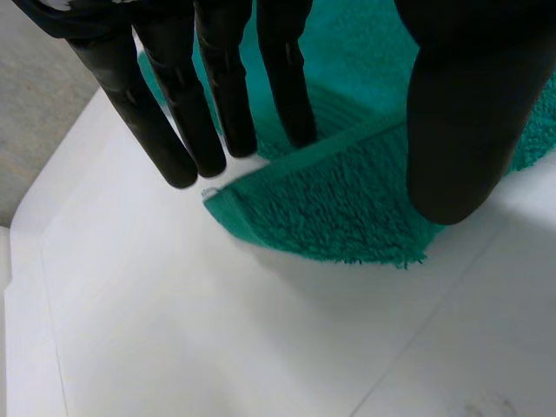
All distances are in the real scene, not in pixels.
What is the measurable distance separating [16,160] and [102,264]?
339 mm

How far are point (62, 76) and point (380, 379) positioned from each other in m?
0.555

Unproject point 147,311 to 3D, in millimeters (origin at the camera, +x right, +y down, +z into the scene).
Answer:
(-87, 66, 223)

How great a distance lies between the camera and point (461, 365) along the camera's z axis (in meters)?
0.112

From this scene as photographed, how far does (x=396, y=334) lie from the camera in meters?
0.127

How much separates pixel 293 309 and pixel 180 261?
0.322 ft

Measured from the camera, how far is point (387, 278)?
138 millimetres

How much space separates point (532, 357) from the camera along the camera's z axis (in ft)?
0.336

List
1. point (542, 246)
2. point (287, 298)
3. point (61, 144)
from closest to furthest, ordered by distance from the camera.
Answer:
point (542, 246) < point (287, 298) < point (61, 144)

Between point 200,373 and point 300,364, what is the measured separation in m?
0.062

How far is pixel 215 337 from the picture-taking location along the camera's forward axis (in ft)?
0.590

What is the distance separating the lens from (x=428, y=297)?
0.126 meters

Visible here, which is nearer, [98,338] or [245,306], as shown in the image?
[245,306]

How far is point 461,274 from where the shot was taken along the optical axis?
0.402ft

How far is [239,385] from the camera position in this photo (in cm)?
16.0

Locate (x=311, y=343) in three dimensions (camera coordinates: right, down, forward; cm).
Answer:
(1.4, 5.7, 14.6)

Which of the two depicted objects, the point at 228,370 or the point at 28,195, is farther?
the point at 28,195

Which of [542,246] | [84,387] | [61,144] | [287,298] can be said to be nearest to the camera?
[542,246]

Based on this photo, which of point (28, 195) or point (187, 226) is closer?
point (187, 226)

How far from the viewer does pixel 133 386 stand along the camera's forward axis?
20.3 centimetres

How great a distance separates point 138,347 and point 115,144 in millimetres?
248

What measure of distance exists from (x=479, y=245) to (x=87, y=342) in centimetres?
26.4

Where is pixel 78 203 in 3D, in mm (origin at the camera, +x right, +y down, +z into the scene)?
(-220, -8, 373)
